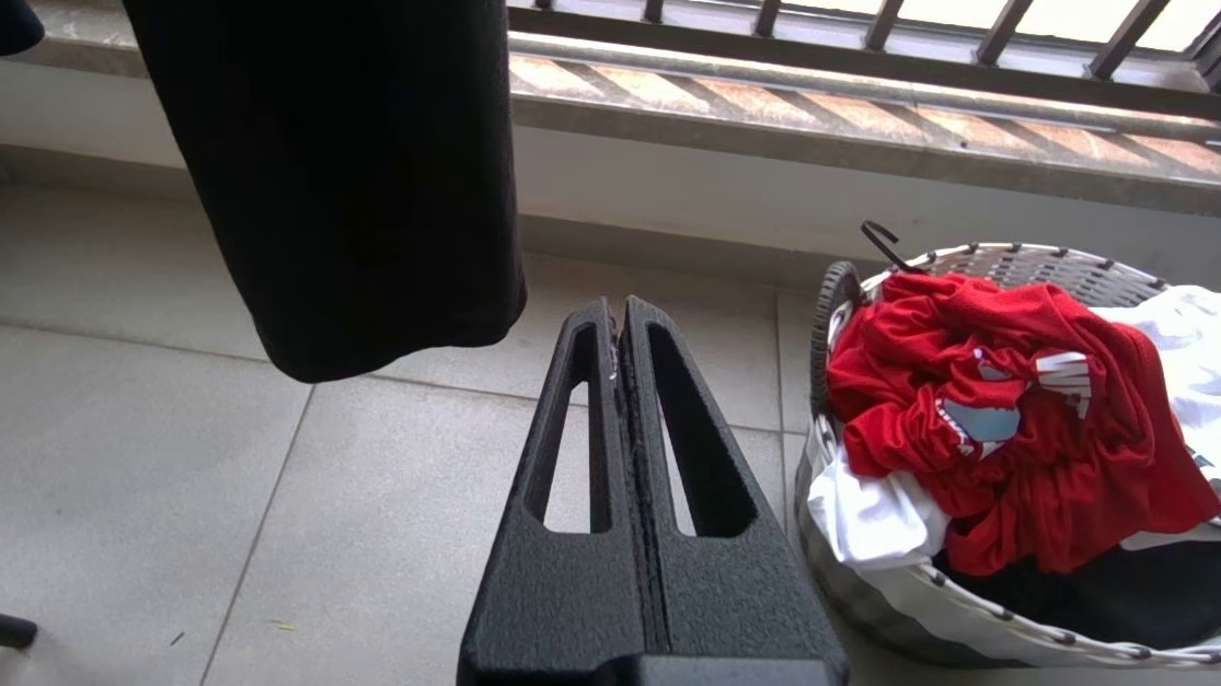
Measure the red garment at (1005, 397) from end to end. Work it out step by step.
Real span ≈ 20.9 cm
Edges: (963, 275), (1066, 571)
Span in pixels = √((1066 − 963)² + (571 − 275)²) = 313 px
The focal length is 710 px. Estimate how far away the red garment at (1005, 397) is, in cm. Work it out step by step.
Depth = focal length × real span ÷ span in pixels = 710 × 20.9 ÷ 313 = 47.4 cm
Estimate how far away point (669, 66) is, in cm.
83.8
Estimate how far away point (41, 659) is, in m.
0.731
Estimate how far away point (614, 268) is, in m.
1.037
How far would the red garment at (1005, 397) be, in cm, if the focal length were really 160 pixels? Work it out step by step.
Depth = focal length × real span ÷ span in pixels = 160 × 20.9 ÷ 313 = 10.7 cm
